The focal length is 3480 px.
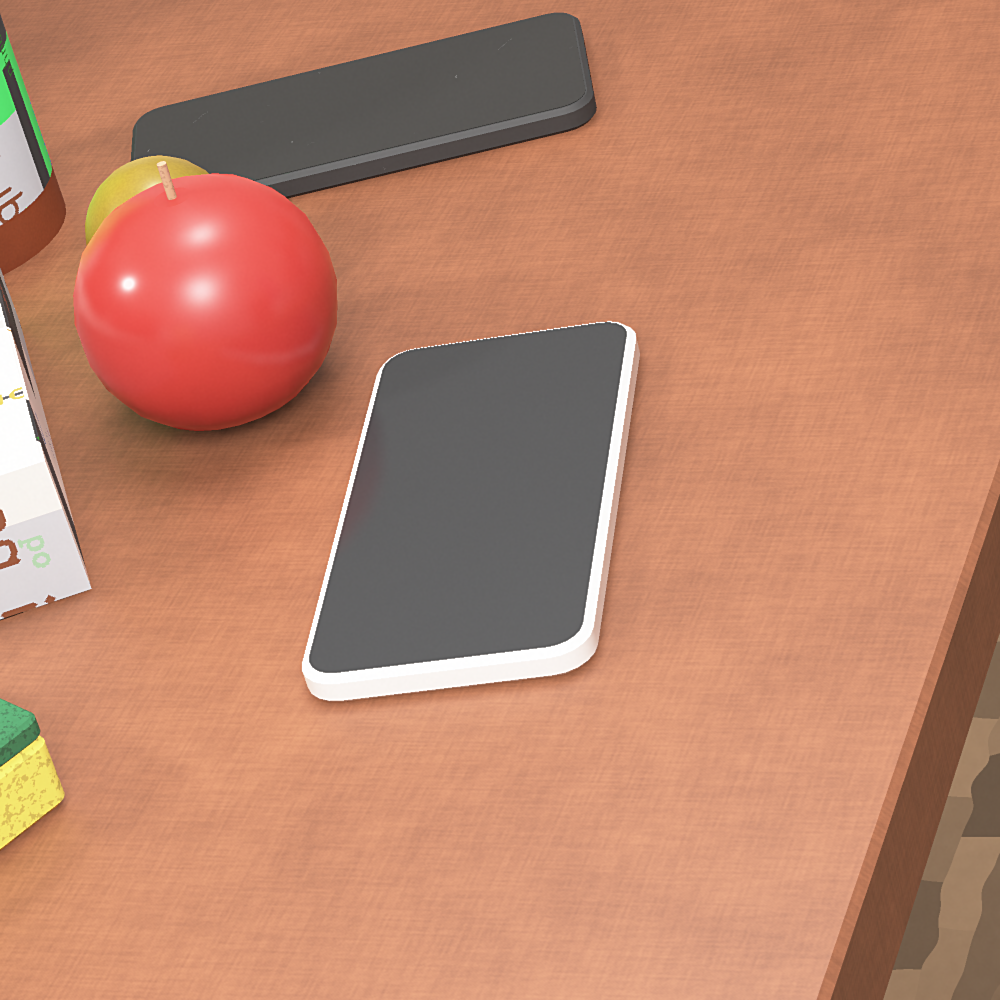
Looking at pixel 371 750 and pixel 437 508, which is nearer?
pixel 371 750

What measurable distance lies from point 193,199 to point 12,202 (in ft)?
0.468

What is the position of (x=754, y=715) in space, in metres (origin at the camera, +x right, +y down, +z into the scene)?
(0.056, 0.048, 0.772)

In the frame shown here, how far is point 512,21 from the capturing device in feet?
3.598

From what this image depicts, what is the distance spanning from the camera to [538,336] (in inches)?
36.00

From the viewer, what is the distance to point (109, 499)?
913 mm

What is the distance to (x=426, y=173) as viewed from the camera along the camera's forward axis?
102.4 cm

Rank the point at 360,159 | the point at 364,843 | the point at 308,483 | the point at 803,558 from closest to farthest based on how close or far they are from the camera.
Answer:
the point at 364,843 → the point at 803,558 → the point at 308,483 → the point at 360,159

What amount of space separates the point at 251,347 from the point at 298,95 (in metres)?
0.196

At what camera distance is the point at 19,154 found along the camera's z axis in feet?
3.372

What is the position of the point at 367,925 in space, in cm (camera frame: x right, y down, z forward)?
(-2.8, 9.1, 74.2)

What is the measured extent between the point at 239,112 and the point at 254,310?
0.193 m

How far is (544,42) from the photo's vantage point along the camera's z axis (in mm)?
1060

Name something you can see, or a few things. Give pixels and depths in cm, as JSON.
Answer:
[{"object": "phone", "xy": [478, 515], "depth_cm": 85.0}]

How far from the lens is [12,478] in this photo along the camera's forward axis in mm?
856

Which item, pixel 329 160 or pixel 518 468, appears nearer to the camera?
pixel 518 468

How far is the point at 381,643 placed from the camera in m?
0.814

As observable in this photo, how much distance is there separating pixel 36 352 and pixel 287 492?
0.128 m
